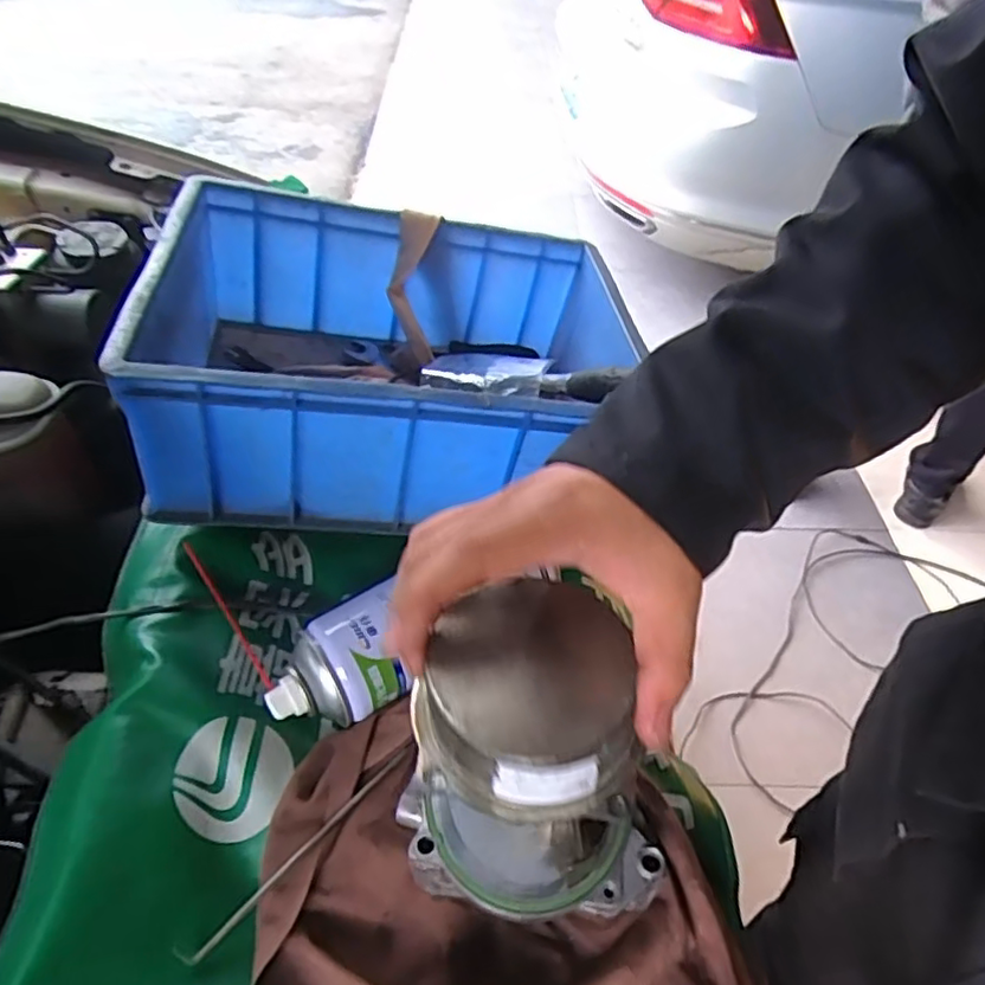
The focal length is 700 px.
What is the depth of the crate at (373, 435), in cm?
53.6
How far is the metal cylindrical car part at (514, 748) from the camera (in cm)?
30.4
